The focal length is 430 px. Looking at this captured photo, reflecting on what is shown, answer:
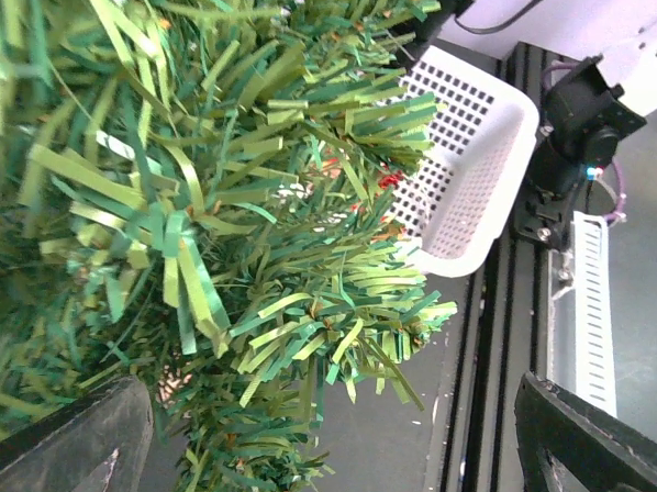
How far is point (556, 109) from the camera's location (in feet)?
1.493

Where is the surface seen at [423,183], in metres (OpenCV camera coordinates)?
(0.111, -0.072, 0.505)

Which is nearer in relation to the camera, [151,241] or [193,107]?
[151,241]

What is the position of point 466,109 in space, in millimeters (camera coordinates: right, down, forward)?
(157, -156, 489)

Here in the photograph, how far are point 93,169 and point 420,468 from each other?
1.194 ft

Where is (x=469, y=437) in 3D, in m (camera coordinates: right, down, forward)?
(0.124, 0.169, 0.373)

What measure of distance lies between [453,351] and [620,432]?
1.182 feet

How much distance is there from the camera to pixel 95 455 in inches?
2.92

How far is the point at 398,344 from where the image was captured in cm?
12.1

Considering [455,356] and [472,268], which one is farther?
[455,356]

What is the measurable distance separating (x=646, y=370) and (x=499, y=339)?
16.1cm

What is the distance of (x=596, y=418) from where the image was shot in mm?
70

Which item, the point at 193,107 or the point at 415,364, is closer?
the point at 193,107

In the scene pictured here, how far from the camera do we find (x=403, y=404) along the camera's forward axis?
374 mm

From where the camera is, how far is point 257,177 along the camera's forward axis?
8.9 cm

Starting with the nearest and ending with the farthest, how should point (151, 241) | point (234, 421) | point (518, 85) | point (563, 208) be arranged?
point (151, 241) < point (234, 421) < point (563, 208) < point (518, 85)

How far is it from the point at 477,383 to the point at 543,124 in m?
0.391

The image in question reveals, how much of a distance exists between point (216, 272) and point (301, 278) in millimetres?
28

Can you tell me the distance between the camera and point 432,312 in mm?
128

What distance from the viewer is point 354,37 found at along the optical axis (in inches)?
5.15

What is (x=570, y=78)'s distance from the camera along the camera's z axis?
17.94 inches

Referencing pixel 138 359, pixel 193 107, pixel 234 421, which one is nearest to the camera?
pixel 193 107

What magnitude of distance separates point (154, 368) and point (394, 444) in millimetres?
275
